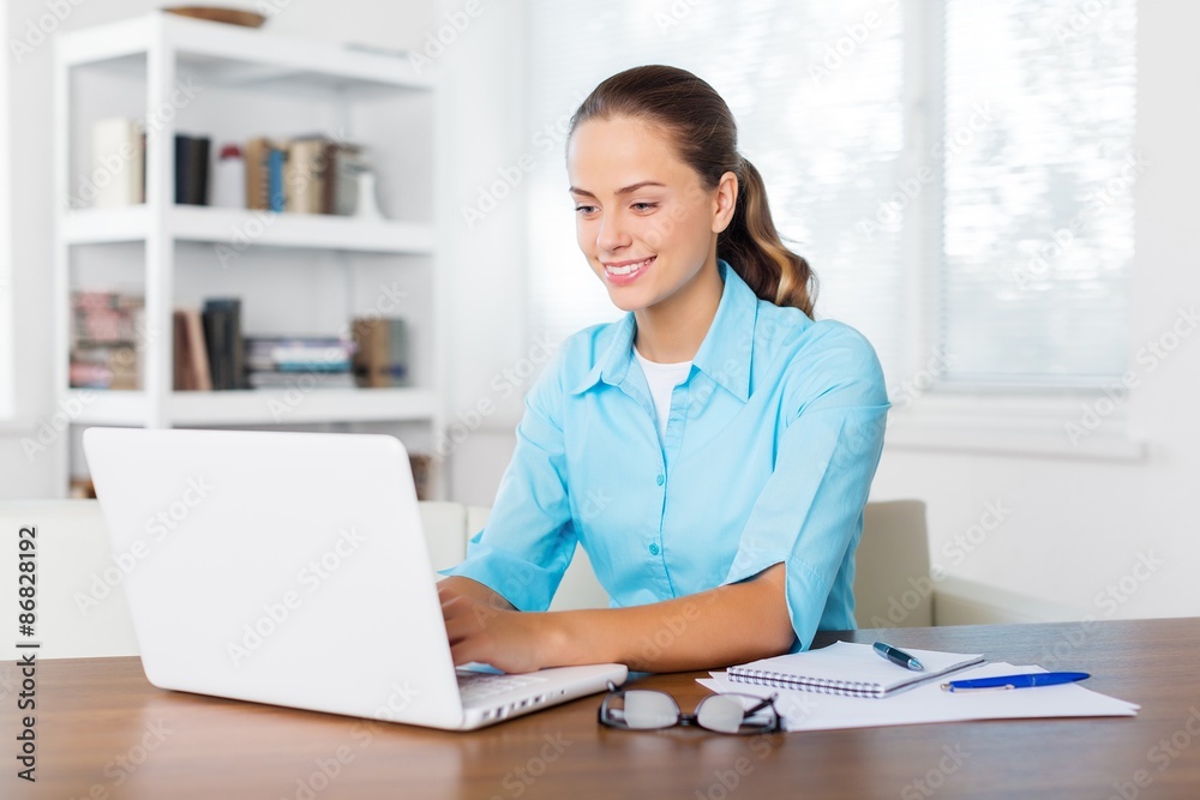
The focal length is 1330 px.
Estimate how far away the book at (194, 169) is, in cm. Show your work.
Edge pixels: (192, 135), (189, 204)
Real size ≈ 18.9 cm
Apparent size = √((192 - 189)² + (204 - 135)²) = 69 px
Depth = focal length · real size / apparent size = 1330 · 18.9 / 69 = 364.3 cm
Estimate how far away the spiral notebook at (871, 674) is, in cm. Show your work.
Edge pixels: (727, 677), (983, 656)
Real size ≈ 23.2 cm
Apparent size = √((983 - 727)² + (677 - 656)²) = 257 px
Depth = focal length · real size / apparent size = 1330 · 23.2 / 257 = 120.1 cm
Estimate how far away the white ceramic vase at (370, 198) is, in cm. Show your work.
Edge pixels: (363, 170), (372, 220)
Real size ≈ 15.7 cm
Apparent size = √((372 - 363)² + (220 - 170)²) = 51 px
Depth = focal length · real size / apparent size = 1330 · 15.7 / 51 = 409.4 cm
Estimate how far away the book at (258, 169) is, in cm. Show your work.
Edge pixels: (257, 137), (254, 210)
Real size ≈ 20.8 cm
Apparent size = √((257 - 254)² + (210 - 137)²) = 73 px
Depth = focal length · real size / apparent size = 1330 · 20.8 / 73 = 379.0 cm
